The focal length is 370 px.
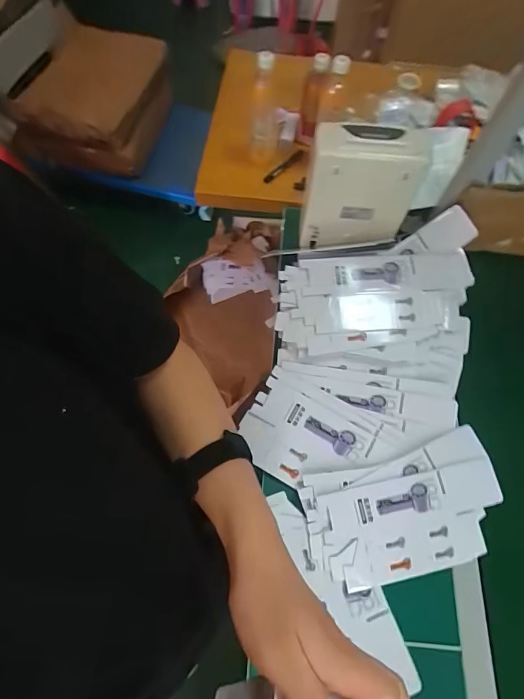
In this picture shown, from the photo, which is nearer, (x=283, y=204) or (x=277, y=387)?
(x=277, y=387)

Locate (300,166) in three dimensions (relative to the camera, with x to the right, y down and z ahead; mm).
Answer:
(91, -436, 871)

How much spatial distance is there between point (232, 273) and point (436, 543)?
1.193 m

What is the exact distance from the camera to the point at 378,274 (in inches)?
25.37

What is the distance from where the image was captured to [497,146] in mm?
576

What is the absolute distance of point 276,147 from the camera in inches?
35.95

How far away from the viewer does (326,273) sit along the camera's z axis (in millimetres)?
639

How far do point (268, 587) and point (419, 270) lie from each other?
56.9 cm

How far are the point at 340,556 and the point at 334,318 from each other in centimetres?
37.0

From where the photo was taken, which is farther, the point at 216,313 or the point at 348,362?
the point at 216,313

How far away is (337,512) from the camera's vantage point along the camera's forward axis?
56.2 cm

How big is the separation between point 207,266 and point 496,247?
104.6 cm

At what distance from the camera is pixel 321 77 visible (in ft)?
2.496

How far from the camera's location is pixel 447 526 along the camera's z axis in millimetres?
565

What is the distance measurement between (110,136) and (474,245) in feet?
5.019

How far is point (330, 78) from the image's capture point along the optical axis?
2.398ft

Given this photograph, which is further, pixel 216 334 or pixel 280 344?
pixel 216 334

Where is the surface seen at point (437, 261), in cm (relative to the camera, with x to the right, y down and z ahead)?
(31.4, -15.7, 65.4)

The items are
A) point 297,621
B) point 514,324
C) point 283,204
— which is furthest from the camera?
point 514,324

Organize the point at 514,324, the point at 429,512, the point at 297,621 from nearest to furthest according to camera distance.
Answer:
the point at 297,621
the point at 429,512
the point at 514,324

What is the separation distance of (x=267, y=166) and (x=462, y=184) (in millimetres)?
438

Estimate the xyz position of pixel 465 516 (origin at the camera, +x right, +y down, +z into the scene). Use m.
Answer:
(0.317, 0.261, 0.572)

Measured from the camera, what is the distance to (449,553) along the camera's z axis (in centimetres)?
55.4
